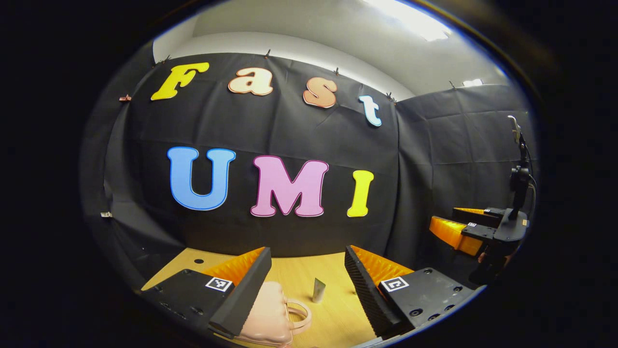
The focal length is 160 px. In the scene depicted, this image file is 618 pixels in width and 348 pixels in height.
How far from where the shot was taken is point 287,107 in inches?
27.53

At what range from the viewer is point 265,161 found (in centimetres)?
66.5

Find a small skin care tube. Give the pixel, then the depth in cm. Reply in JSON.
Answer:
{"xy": [318, 290], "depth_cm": 34.6}

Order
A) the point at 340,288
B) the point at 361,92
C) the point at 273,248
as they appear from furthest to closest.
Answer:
the point at 361,92 → the point at 273,248 → the point at 340,288

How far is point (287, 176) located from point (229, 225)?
1.235 ft

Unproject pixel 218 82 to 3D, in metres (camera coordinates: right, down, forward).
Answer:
(-0.489, -0.576, 0.581)

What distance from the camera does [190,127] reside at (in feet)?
1.774

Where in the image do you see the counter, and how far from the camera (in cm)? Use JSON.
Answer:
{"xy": [299, 271], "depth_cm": 57.4}

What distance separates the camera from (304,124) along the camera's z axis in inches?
29.02

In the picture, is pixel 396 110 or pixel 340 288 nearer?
pixel 340 288

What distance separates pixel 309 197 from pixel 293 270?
0.405 metres

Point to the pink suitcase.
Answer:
(271, 314)

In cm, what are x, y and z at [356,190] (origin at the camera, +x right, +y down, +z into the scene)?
(27.0, 8.9, 84.8)

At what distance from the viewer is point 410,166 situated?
36.72 inches

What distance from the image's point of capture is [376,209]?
909 millimetres

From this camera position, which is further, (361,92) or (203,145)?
(361,92)

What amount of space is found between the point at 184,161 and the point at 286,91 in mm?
646

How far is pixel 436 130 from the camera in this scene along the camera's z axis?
74.5 cm

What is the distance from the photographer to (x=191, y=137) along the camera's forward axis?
54.7cm

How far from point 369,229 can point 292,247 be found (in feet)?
1.678
